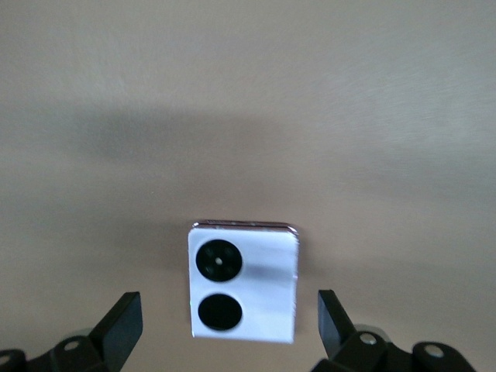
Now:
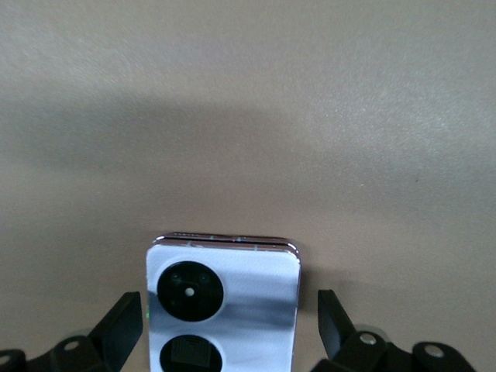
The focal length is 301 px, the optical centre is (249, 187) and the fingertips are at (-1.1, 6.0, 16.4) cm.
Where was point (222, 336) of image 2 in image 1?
[242, 294]
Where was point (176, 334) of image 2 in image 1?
[209, 292]
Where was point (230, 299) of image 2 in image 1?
[247, 267]
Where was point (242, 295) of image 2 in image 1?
[256, 264]
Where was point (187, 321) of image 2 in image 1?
[217, 283]
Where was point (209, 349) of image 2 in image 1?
[233, 303]
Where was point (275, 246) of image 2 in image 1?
[280, 228]
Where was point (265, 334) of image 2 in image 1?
[274, 292]
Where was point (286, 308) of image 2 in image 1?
[289, 273]
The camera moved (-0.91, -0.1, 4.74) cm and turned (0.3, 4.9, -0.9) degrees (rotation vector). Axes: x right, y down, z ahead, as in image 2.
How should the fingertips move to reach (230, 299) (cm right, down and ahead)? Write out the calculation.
Match in image 1: (247, 267)
Lens distortion: small
Without the rotation = (247, 267) rotated by (-0.3, -4.9, 0.9) degrees = (220, 269)
Shift in y = 269 - 299 = -30 px
Pixels from centre = 269 - 187 = 82 px
Depth = (focal length * move down - pixels from centre * move ahead) / shift = (301 * (-0.1) - 82 * 4.74) / (-30) = (-30.1 - 388.68) / (-30) = -418.78 / (-30) = 14.0 cm
Right of the camera = (x - centre x) * depth / focal length = (230 - 249) * 14.0 / 301 = -0.9 cm
Down from the camera = (y - centre y) * depth / focal length = (299 - 187) * 14.0 / 301 = 5.2 cm
Offset = (right, down, depth) - fingertips = (-0.9, 5.2, 14.0) - (-1.1, 6.0, 16.4) = (0.2, -0.8, -2.4) cm
Between the fingers? yes
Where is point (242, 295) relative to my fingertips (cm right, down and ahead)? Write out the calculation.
Match in image 1: (256, 264)
Lens distortion: small
Without the rotation = (256, 264) rotated by (-0.3, -4.9, 0.9) degrees = (229, 266)
Shift in y = 266 - 295 = -29 px
Pixels from centre = 266 - 187 = 79 px
Depth = (focal length * move down - pixels from centre * move ahead) / shift = (301 * (-0.1) - 79 * 4.74) / (-29) = (-30.1 - 374.46) / (-29) = -404.56 / (-29) = 14.0 cm
Right of the camera = (x - centre x) * depth / focal length = (242 - 249) * 14.0 / 301 = -0.3 cm
Down from the camera = (y - centre y) * depth / focal length = (295 - 187) * 14.0 / 301 = 5.0 cm
Offset = (right, down, depth) - fingertips = (-0.3, 5.0, 14.0) - (-1.1, 6.0, 16.4) = (0.8, -1.0, -2.4) cm
Between the fingers? maybe
